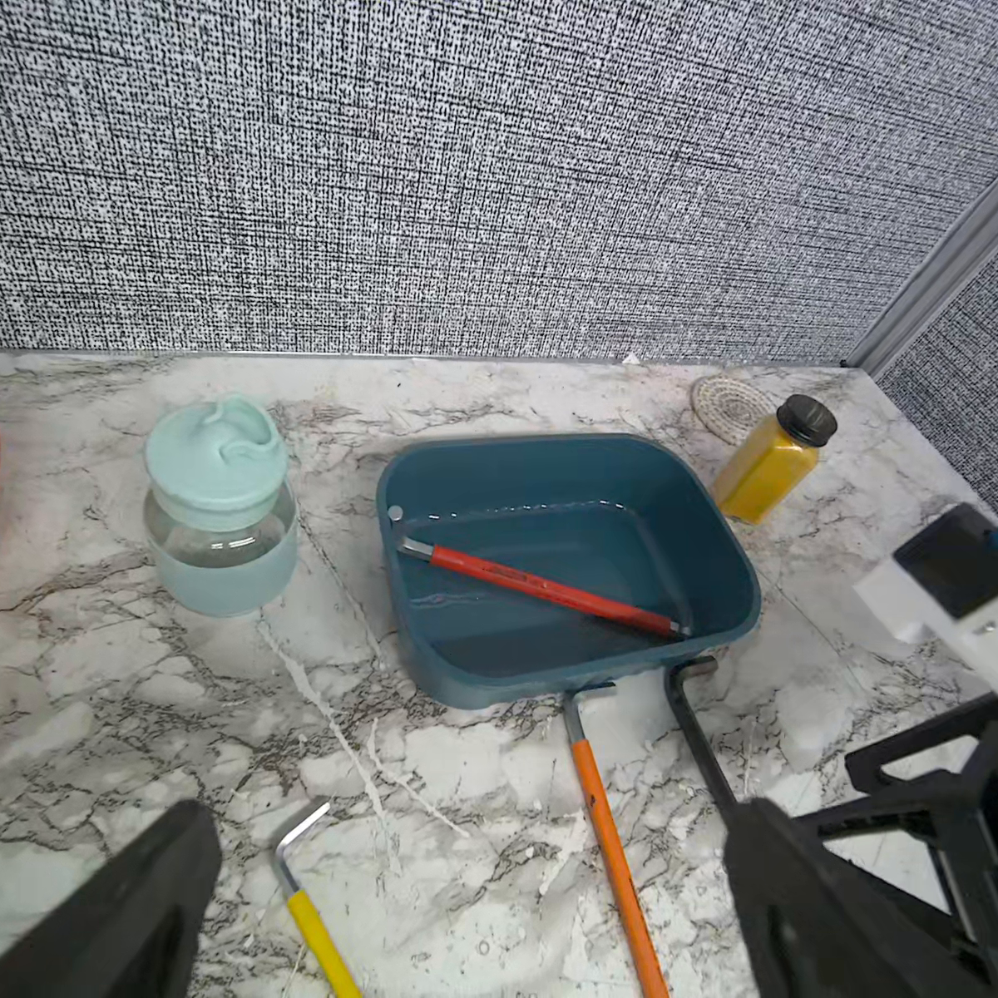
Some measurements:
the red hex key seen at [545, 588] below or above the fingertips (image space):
Above.
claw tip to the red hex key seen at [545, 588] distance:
29.1 cm.
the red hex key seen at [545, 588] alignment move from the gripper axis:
5.7 cm to the right; 12.9 cm down.
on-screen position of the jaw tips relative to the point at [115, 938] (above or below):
Above.
